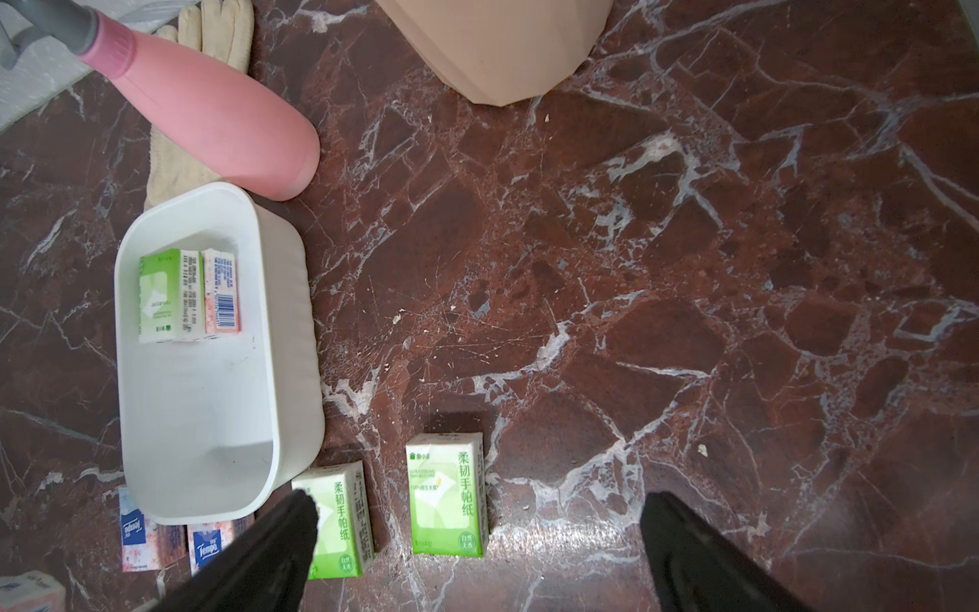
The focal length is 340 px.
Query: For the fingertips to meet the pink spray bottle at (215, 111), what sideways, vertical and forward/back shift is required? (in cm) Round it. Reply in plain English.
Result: 20 centimeters left, 10 centimeters up and 22 centimeters forward from the fingertips.
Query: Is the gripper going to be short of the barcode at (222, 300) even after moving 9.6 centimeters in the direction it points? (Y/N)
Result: Y
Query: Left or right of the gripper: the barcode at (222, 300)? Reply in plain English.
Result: Hmm, left.
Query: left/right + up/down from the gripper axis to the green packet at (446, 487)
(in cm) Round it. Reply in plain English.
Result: In the gripper's own frame, pointing the fingers straight at the green packet at (446, 487) calls for a shift of 2 centimeters left and 13 centimeters down.
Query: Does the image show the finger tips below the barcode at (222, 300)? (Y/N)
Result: Y.
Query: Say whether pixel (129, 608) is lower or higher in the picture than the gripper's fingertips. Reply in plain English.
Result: Pixel (129, 608) is lower in the picture.
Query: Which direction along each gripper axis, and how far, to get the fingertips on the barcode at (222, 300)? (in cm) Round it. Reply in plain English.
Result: The fingertips will meet the barcode at (222, 300) after a gripper-frame move of 24 centimeters left, 5 centimeters down and 23 centimeters forward.
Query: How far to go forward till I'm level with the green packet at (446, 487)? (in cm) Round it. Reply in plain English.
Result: About 10 centimeters along the axis.
